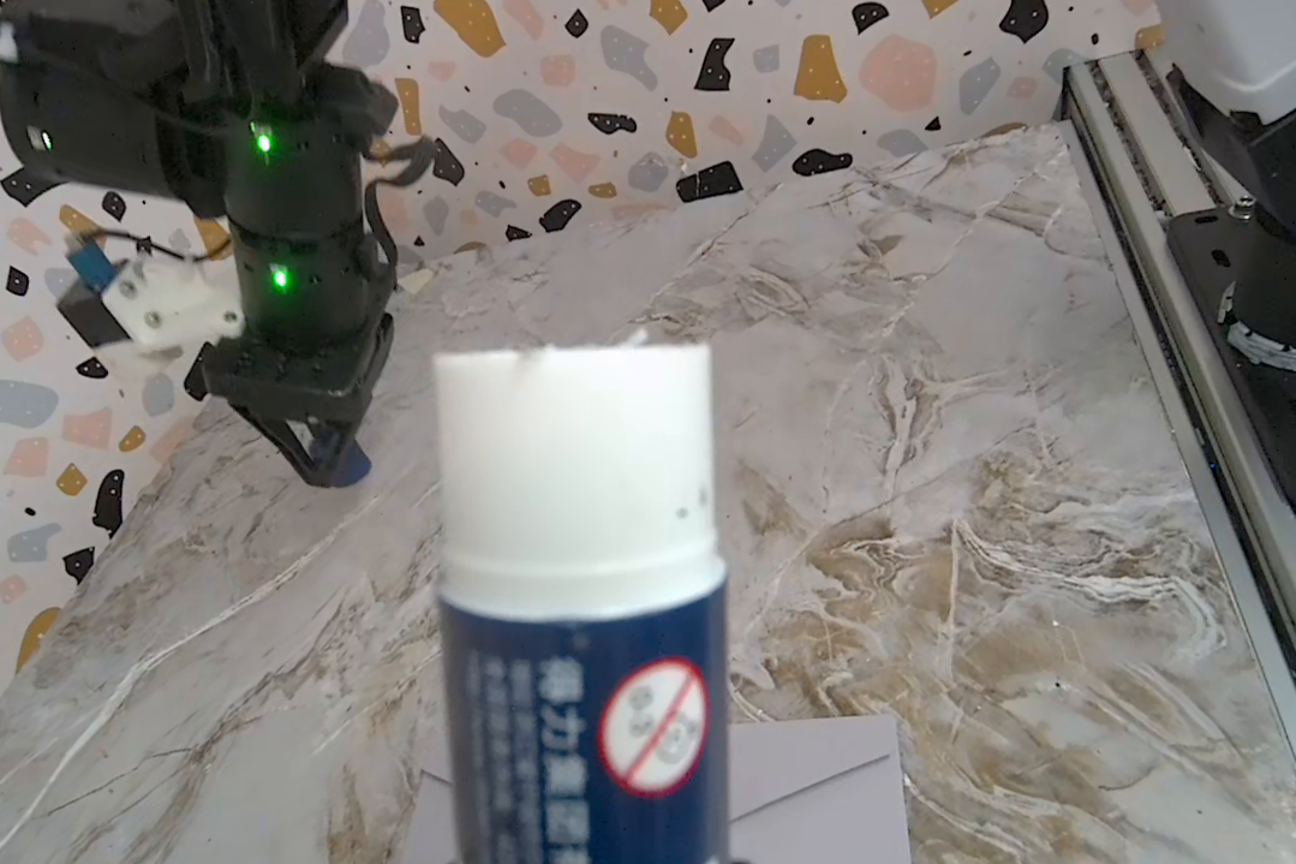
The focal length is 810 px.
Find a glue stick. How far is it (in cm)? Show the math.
Pixel: (583, 562)
Edges: (451, 748), (724, 742)
Size in pixels = √((724 − 451)² + (748 − 742)²) = 273 px
Physical size ≈ 2.2 cm
Distance = focal length × physical size ÷ size in pixels = 810 × 2.2 ÷ 273 = 6.5 cm
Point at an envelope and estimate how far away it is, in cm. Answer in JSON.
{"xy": [814, 773], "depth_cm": 33.2}
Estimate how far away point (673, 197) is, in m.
0.748
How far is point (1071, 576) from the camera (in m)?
0.353
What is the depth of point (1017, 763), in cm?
31.1
